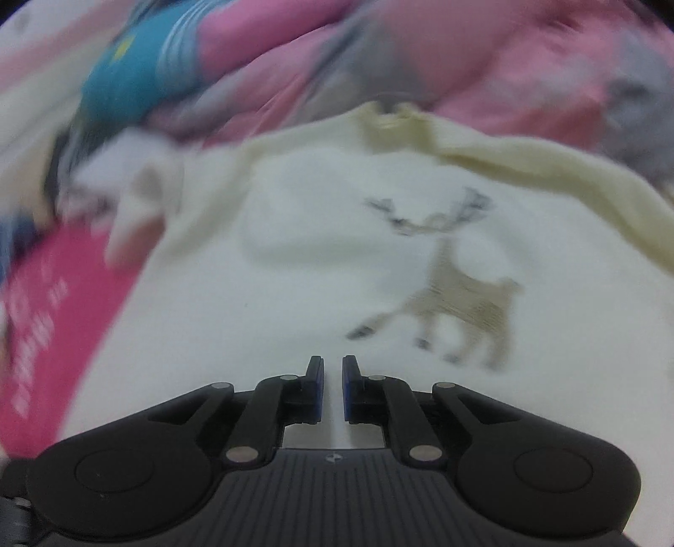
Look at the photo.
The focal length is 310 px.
greater camera distance (pixel (485, 66), pixel (552, 282))	pixel (485, 66)
pixel (198, 284) vs pixel (255, 71) closest	pixel (198, 284)
pixel (101, 296) or pixel (138, 318) farther away	pixel (101, 296)
3D distance between pixel (138, 318) and pixel (255, 71) (inches)	13
